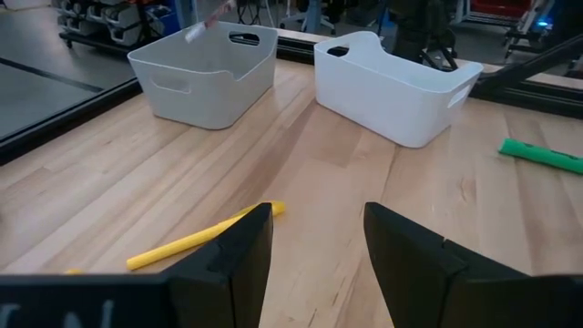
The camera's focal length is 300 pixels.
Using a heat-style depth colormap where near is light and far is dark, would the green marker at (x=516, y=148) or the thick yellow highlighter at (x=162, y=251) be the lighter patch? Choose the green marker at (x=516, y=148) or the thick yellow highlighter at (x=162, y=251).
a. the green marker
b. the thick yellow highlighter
b
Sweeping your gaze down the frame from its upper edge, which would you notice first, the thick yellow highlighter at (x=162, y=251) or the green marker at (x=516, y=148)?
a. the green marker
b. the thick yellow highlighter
a
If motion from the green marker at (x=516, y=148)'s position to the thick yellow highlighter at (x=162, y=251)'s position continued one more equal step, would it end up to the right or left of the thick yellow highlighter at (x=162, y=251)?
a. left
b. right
a
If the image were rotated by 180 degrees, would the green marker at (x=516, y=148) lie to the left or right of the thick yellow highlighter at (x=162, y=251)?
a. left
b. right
a
